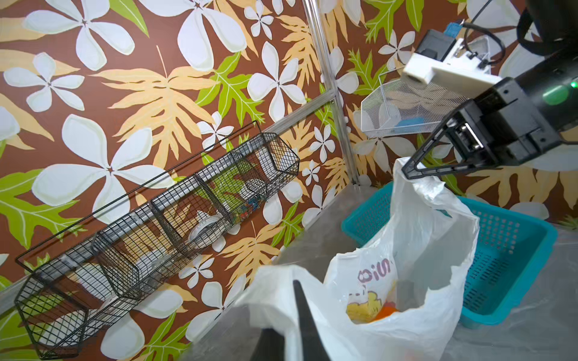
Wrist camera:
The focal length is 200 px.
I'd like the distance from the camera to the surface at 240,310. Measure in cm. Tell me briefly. That's 61.6 cm.
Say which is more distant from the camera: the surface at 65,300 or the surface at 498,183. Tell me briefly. Probably the surface at 498,183.
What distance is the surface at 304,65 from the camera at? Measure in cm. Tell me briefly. It's roughly 72.3 cm from the lens.
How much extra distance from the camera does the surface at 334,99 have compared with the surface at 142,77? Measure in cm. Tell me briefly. Roughly 36.0 cm farther from the camera.
